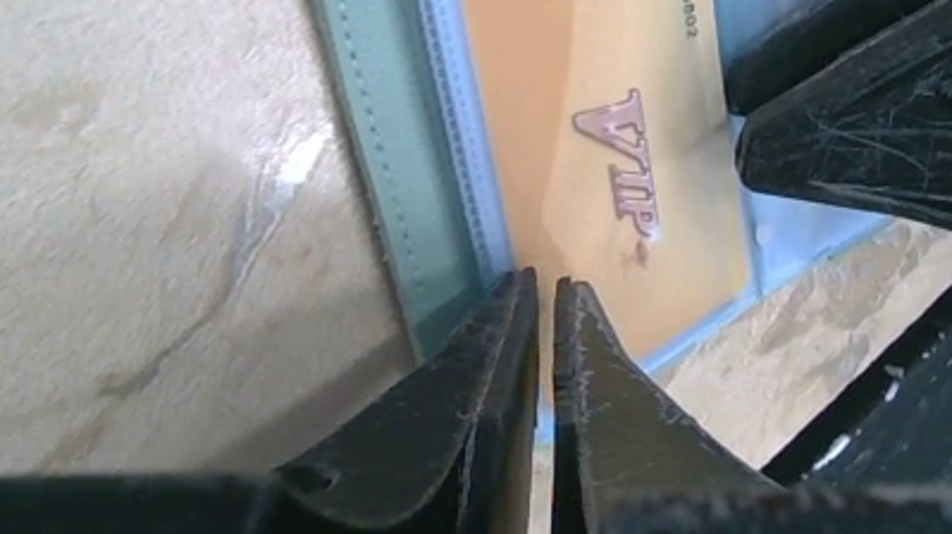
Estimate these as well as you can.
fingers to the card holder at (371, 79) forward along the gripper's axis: 0.020 meters
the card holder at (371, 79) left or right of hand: Left
